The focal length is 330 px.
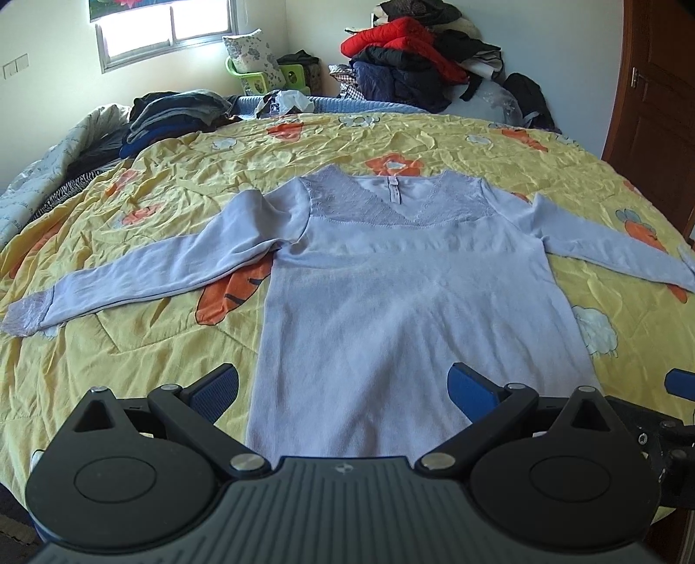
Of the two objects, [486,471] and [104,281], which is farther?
[104,281]

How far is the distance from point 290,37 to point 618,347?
10.340ft

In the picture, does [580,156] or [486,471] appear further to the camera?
[580,156]

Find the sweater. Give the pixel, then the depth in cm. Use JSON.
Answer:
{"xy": [391, 303], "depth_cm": 28.4}

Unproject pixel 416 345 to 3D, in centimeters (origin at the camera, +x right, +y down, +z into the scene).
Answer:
(5.7, 4.4, 24.8)

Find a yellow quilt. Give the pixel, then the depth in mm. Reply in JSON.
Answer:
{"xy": [456, 143], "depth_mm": 610}

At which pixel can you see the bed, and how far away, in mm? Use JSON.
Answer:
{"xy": [130, 355], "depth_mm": 252}

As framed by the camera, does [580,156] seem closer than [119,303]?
No

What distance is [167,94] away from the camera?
2.850 feet

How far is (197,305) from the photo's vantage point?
295 millimetres

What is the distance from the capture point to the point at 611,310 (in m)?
0.265

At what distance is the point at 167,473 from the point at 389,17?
2055mm

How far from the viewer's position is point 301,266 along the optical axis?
329 mm

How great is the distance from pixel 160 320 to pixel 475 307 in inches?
11.74

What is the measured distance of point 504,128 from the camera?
0.724 metres

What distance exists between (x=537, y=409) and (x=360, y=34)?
200.1 cm

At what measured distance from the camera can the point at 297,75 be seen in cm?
209.1

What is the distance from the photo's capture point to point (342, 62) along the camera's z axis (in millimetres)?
2184

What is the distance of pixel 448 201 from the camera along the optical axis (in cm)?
41.4

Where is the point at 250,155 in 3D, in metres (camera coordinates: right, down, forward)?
(-0.180, -0.259, 0.578)
